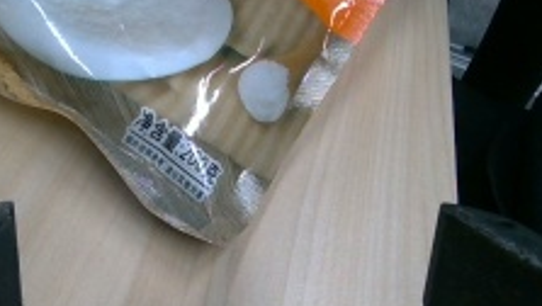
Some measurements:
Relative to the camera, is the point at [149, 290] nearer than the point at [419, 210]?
yep

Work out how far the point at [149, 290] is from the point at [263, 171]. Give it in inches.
2.3 in

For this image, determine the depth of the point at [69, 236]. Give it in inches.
6.0 in

